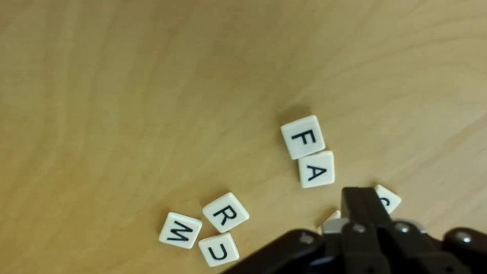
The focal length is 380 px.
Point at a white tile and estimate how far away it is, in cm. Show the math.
Location: (301, 131)
Edges: (285, 143), (321, 131)
Apparent span = √((321 − 285)² + (143 − 131)²) = 38 px
Real span ≈ 1.9 cm
Depth = focal length × real span ÷ apparent span = 380 × 1.9 ÷ 38 = 19.0 cm
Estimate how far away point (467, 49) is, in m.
0.18
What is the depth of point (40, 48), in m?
0.15
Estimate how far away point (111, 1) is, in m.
0.15
